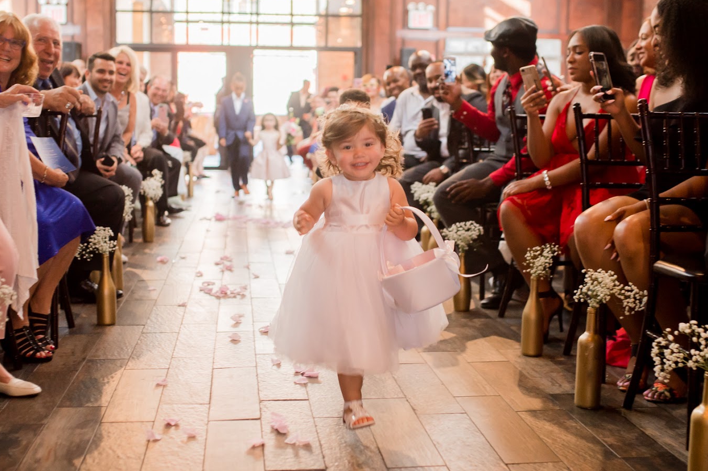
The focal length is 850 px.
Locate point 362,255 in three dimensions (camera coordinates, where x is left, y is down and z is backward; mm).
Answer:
(-28, 69, -2940)

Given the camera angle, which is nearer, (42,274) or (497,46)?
(42,274)

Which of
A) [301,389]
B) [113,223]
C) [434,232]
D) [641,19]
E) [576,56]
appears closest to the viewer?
[434,232]

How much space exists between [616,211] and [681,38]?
72 centimetres

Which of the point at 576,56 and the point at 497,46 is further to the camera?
the point at 497,46

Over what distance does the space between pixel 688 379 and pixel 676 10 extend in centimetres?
147

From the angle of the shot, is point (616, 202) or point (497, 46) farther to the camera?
point (497, 46)

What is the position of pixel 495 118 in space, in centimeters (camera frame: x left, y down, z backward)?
(-88, -73, -528)

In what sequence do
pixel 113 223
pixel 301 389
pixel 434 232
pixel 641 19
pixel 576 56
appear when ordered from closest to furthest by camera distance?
pixel 434 232 → pixel 301 389 → pixel 576 56 → pixel 113 223 → pixel 641 19

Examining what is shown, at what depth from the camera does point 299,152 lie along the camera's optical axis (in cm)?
1314

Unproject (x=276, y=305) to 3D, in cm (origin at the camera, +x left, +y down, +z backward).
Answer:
(45, 41, -492)

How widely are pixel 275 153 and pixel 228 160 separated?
984mm

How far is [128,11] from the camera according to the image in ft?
52.5

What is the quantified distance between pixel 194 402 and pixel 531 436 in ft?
4.07

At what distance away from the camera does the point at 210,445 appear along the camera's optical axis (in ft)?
9.06

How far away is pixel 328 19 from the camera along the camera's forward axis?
16.3 meters

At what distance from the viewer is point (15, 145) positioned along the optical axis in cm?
338

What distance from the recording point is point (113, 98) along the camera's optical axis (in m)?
6.12

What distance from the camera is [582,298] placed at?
3.22m

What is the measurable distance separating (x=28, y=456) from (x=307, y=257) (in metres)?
1.09

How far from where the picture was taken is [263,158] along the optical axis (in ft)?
37.9

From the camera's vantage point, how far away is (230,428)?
2.92 m

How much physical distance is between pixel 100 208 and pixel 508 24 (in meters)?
2.55
